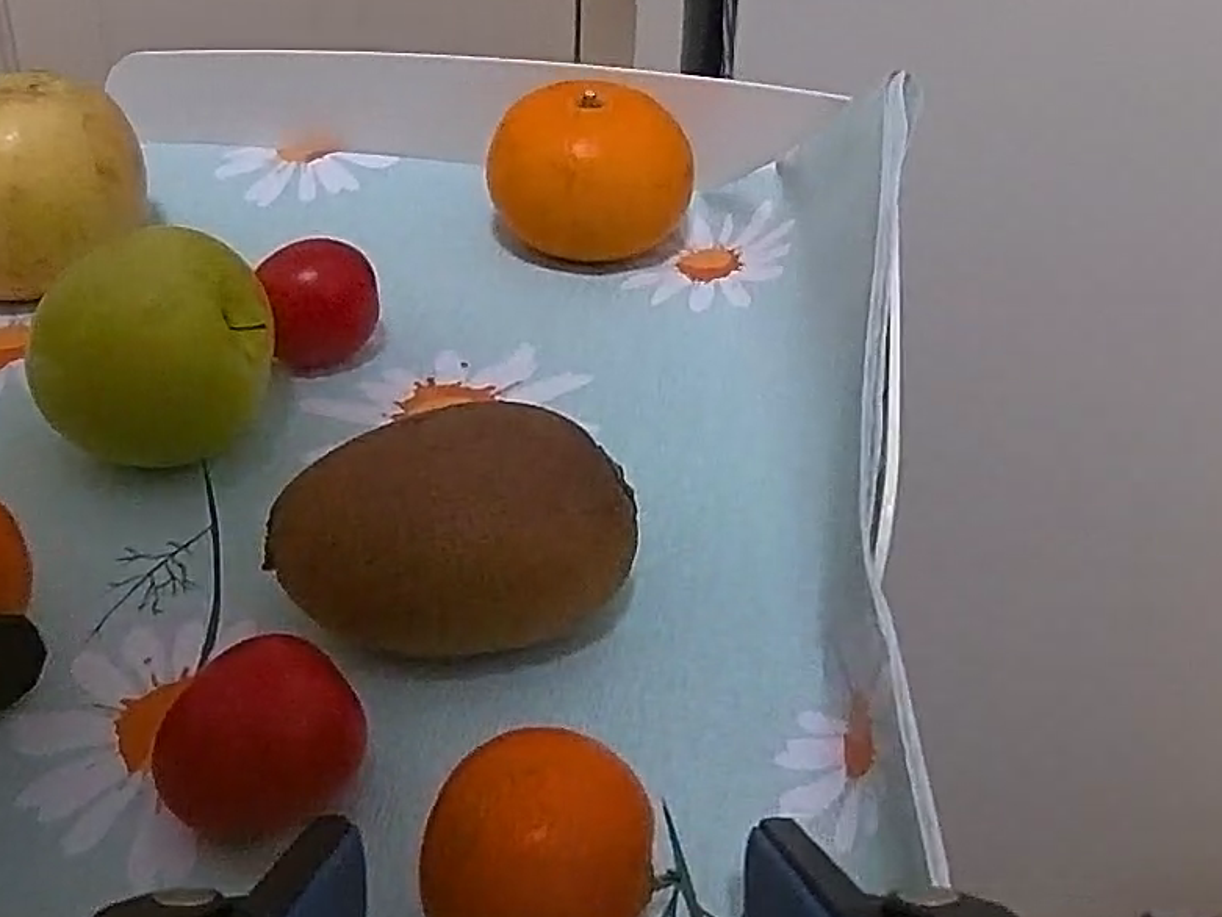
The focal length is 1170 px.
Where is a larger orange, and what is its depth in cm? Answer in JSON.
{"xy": [590, 169], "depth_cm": 30.7}
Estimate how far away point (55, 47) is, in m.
1.33
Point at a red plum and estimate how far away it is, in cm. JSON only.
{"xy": [258, 733], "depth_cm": 17.7}
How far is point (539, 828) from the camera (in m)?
0.15
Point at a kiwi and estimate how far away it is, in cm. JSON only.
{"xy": [454, 529], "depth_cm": 19.8}
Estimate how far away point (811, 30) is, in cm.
38.6
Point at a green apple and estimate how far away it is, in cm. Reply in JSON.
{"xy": [149, 346], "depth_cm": 22.9}
